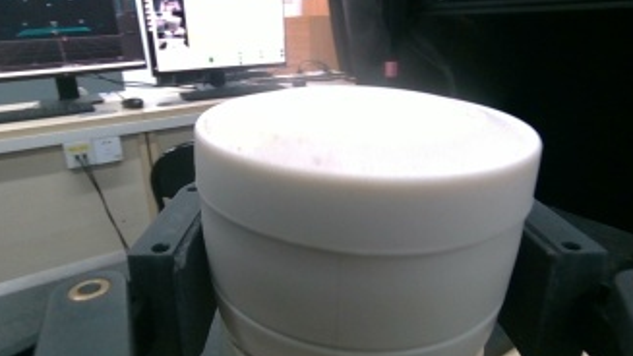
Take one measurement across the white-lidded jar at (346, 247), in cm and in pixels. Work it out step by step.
Real size ~ 5.3 cm
Endpoints: (206, 247), (517, 247)
Size in the image = 517 - 206 = 311 px
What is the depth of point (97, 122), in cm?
138.1
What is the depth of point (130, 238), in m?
1.529
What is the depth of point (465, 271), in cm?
6.4
